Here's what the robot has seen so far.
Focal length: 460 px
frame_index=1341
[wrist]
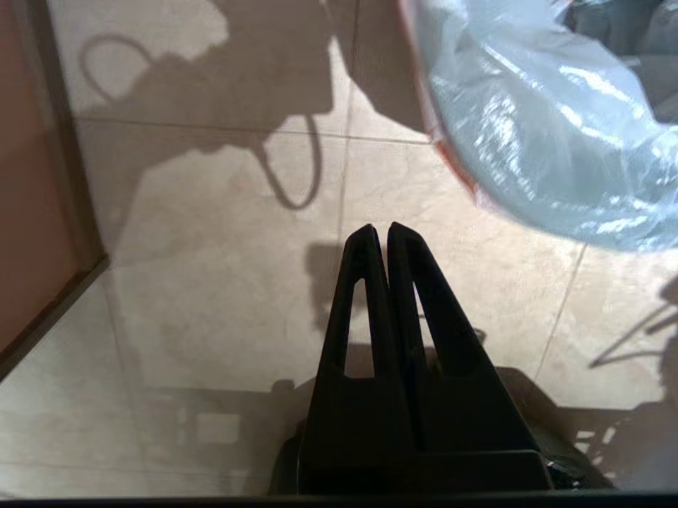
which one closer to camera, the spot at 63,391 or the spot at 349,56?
The spot at 349,56.
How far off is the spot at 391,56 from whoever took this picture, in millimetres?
472 millimeters.
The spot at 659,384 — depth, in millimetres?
673 millimeters.
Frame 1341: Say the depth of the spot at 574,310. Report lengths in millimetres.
614 millimeters.
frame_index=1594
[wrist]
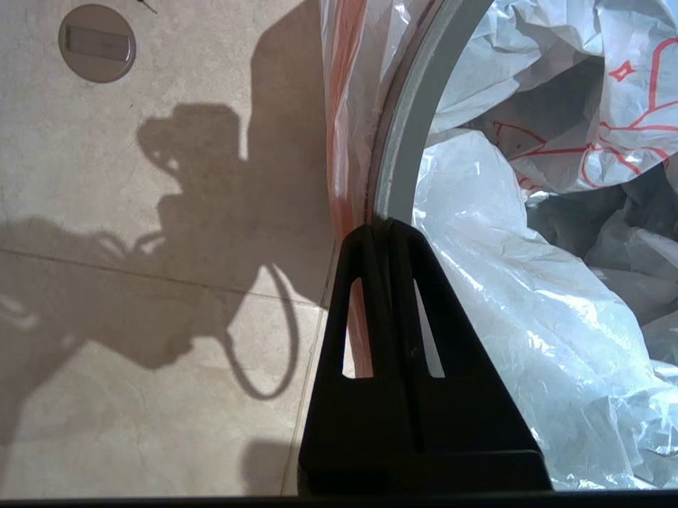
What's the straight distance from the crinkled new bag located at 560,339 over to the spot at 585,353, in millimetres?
13 millimeters.
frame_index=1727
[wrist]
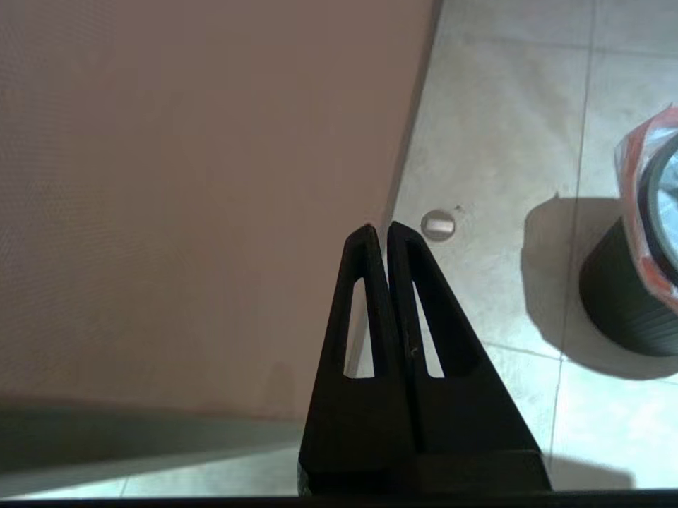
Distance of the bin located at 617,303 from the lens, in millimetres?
599 millimeters.
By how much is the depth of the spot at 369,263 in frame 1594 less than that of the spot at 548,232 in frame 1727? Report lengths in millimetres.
648 millimeters.
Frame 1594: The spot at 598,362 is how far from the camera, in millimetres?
177 millimeters.
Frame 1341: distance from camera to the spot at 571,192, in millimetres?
246 millimeters.
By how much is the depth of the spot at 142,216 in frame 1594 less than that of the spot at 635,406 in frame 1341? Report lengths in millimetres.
295 millimeters.
